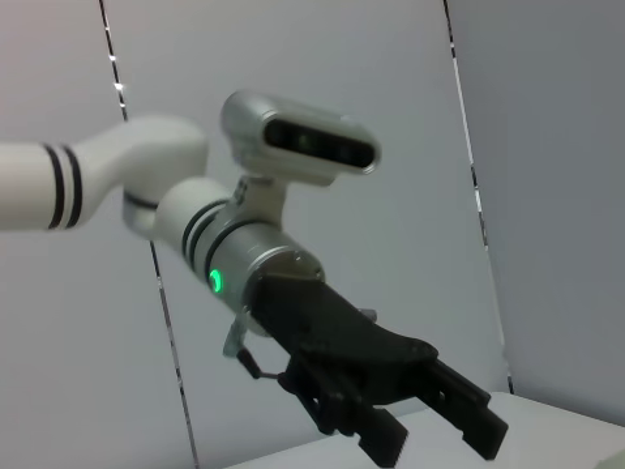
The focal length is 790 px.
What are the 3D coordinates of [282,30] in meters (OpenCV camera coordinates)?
(-0.034, -0.233, 0.919)

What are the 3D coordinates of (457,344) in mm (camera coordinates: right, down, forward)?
(181, 138, 979)

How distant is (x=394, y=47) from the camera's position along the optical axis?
3.139 feet

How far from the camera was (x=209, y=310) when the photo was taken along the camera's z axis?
89.7cm

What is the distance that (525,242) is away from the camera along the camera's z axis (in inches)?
35.60

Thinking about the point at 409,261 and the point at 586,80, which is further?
the point at 409,261

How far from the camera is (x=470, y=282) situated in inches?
38.77

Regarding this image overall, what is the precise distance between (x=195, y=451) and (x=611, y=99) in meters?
0.57

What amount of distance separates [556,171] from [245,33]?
14.83 inches

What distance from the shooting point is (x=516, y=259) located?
93.0 cm

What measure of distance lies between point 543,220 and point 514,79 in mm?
157

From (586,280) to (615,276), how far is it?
0.04m

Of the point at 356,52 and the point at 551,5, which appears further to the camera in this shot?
the point at 356,52

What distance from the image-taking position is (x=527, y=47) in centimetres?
83.1

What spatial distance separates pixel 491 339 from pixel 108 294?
0.47 metres

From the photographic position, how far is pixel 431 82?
97.0 centimetres

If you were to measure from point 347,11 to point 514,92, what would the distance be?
22.1 cm

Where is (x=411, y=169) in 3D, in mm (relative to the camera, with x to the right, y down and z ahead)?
(121, -80, 964)

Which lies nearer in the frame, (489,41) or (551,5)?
(551,5)

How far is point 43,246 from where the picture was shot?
849 mm

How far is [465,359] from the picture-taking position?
982 millimetres
